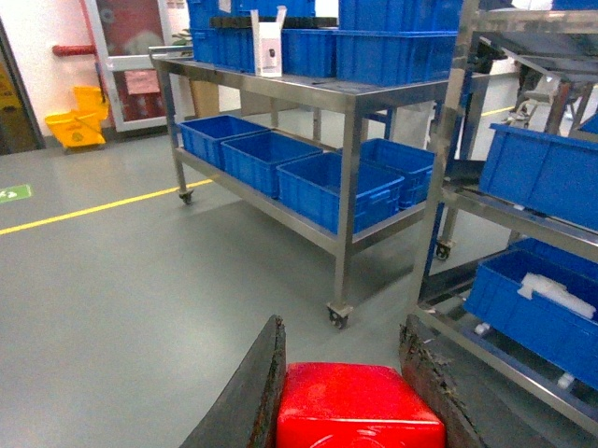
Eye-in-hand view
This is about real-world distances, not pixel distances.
**Question:** how far away is the spot at x=368, y=232 from the spot at x=217, y=27
A rough figure will do.
**Answer:** approximately 1.20 meters

**Question:** How far apart are the spot at x=442, y=170 and the spot at x=277, y=306 in real space, point to point? A rough figure will do.
**Answer:** approximately 0.93 meters

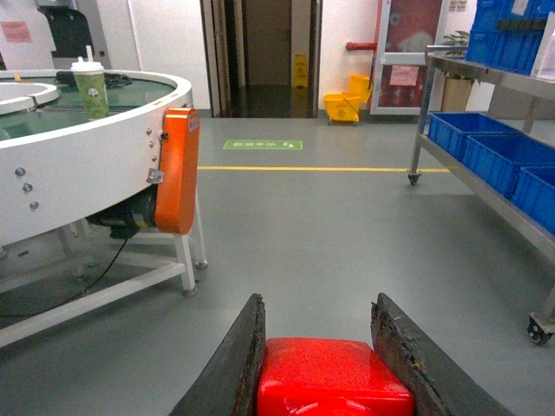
**Question:** how far away is the spot at x=146, y=277 from the spot at x=525, y=53
A rough figure will do.
**Answer:** approximately 1.97 meters

**Question:** How far apart are the spot at x=453, y=152 and the spot at x=527, y=35 in real space, point to point? A rough figure will do.
**Answer:** approximately 0.66 meters

